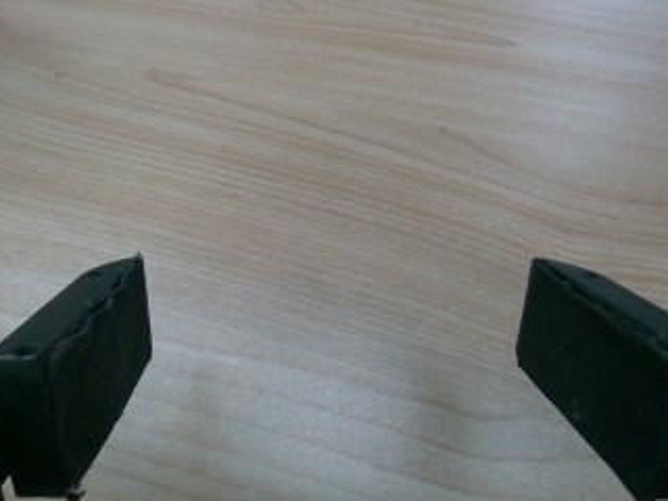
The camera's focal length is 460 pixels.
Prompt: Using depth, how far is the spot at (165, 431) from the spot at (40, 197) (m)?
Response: 0.091

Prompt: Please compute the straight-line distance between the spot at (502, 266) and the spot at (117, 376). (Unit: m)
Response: 0.116

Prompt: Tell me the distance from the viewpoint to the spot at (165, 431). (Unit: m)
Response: 0.115

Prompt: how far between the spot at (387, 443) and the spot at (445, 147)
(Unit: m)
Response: 0.104

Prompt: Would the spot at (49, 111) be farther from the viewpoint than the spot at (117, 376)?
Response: Yes

